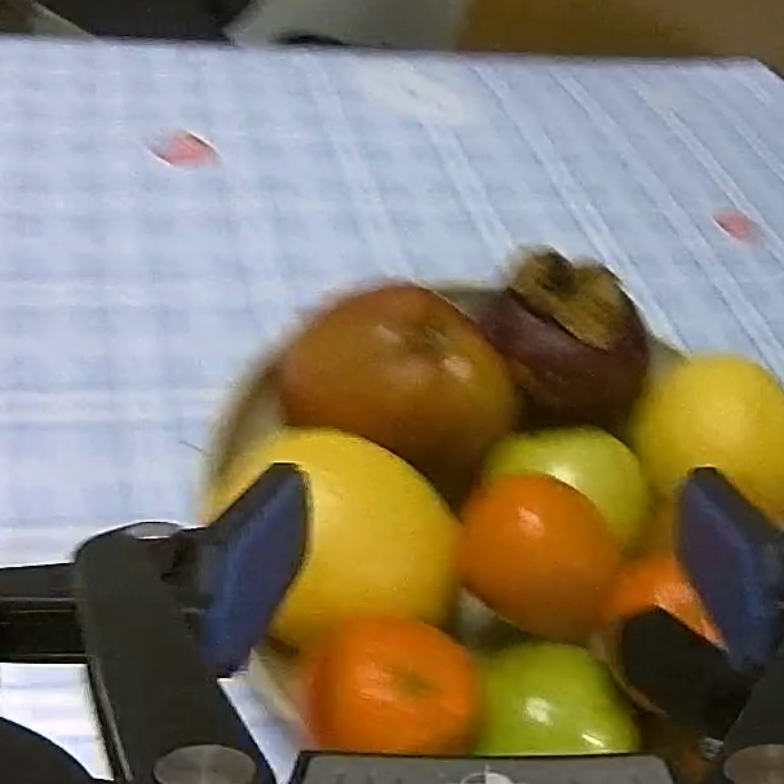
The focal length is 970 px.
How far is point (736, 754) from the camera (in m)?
0.062
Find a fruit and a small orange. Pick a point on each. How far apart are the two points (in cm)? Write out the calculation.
Fruit: at (539, 553), depth ≈ 20.8 cm
Small orange: at (388, 686), depth ≈ 17.5 cm
Gap in the image plane ≈ 3.6 cm
Depth gap = 20.8 − 17.5 = 3.3 cm
Total distance = √(gap in the image plane² + depth gap²) = √(3.6² + 3.3²) = 4.9 cm
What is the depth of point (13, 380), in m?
0.270
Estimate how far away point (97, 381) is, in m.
0.280
